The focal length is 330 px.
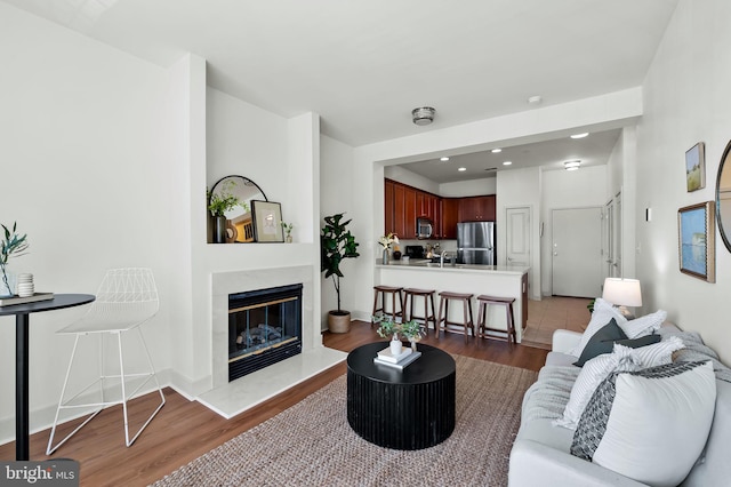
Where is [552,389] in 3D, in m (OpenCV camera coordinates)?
(1.05, 0.82, 1.88)

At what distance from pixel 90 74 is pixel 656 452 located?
3914mm

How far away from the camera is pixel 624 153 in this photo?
373cm

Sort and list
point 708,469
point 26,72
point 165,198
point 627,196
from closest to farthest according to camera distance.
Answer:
point 708,469 → point 26,72 → point 165,198 → point 627,196

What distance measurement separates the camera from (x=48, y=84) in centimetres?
235

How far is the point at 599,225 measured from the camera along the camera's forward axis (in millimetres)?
6836

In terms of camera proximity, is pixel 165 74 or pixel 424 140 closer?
pixel 165 74

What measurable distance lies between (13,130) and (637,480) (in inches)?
147

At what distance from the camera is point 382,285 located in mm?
5320

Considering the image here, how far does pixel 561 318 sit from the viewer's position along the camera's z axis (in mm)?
5398

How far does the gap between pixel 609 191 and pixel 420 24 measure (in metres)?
5.29

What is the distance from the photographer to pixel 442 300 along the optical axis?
459 centimetres

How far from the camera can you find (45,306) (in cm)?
169

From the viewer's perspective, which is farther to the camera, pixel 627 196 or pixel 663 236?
pixel 627 196

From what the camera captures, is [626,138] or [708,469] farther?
[626,138]

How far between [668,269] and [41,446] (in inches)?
171

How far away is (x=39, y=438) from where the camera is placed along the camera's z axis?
219 centimetres

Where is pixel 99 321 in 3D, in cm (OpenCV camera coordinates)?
(-191, 56, 240)

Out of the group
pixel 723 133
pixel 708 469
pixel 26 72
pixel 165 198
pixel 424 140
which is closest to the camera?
pixel 708 469

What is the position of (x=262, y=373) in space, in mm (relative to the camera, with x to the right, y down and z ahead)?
(-999, 1253, 3229)

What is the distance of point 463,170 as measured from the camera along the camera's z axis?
6.87m

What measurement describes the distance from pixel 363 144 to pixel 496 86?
233cm

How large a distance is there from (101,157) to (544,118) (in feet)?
13.7
